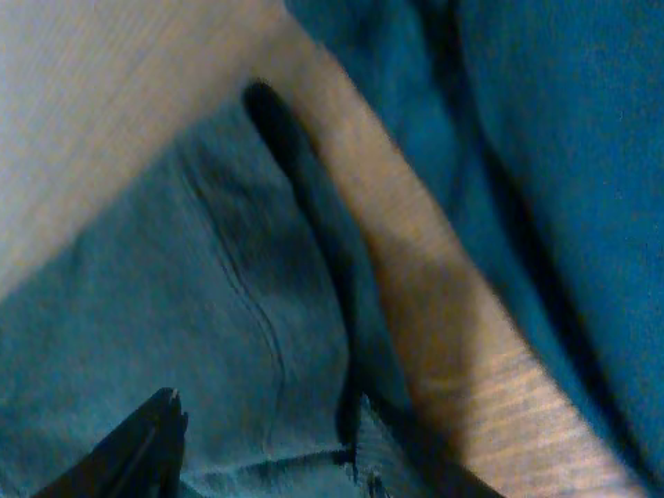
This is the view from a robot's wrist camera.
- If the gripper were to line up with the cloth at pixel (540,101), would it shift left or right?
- right
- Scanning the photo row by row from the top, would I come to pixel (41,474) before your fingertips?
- no
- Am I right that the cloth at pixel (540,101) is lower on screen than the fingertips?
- no
